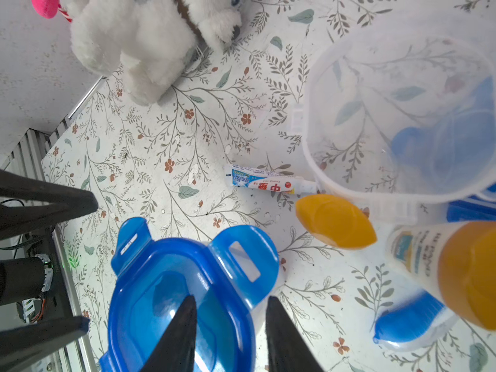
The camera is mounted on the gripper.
**How far forward is the plush husky located at <145, 35>, measured from the fingertips along where the gripper points (inches)?**
9.5 inches.

**To center the gripper on the toothpaste tube located at <247, 177>, go left or right?**
Right.

**The gripper must shift which way to line up with the blue lid located at <166, 269>, left or right?**
Left.

**Distance and direction, both horizontal and vertical, from the gripper's aim to the plush husky located at <145, 35> (inches)?**
Left: 4.2 inches, then up: 5.0 inches.

**What advance is still needed to bring the fingertips level with the blue lid located at <166, 269> (inches)?**
0.7 inches.

